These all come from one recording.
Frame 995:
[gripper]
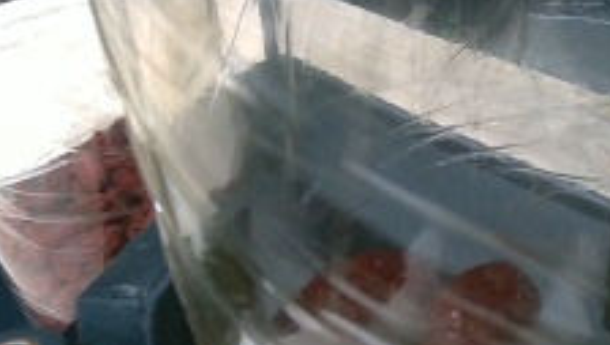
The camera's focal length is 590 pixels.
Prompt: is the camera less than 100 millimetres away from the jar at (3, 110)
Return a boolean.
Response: false

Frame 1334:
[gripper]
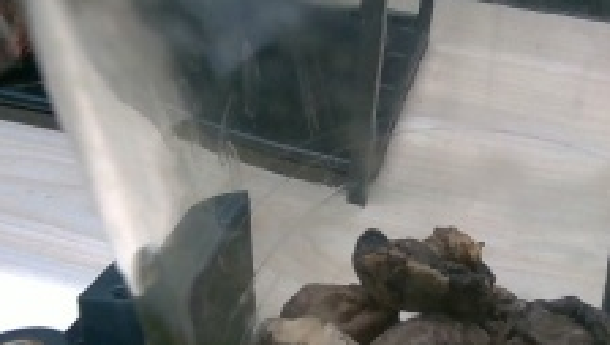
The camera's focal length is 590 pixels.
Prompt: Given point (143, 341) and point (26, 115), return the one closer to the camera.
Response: point (143, 341)

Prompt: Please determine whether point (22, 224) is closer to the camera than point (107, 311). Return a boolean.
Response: false

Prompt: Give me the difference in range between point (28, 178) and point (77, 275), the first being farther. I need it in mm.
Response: 52

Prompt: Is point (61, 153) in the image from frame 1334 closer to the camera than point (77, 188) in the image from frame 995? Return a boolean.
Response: false

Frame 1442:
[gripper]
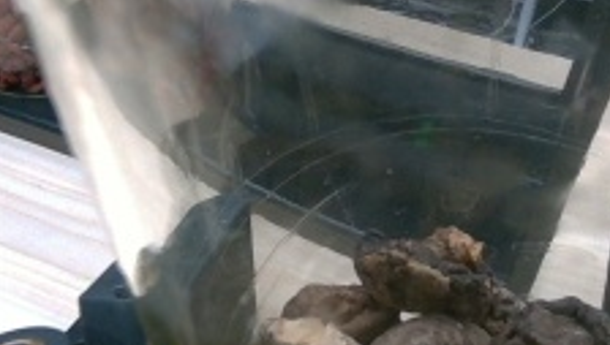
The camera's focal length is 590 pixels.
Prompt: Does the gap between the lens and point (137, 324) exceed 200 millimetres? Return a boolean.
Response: false

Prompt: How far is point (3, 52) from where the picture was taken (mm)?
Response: 332

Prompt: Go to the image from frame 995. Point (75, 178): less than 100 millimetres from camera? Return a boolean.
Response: false

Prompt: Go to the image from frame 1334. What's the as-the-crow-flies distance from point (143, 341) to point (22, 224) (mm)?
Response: 220

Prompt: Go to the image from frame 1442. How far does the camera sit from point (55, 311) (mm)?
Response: 241

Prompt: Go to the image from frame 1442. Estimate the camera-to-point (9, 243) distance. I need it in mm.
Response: 272

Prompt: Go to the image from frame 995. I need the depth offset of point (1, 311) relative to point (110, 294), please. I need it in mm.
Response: 143

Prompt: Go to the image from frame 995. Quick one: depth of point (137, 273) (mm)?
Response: 77

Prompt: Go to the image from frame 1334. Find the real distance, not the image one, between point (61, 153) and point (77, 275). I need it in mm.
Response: 90

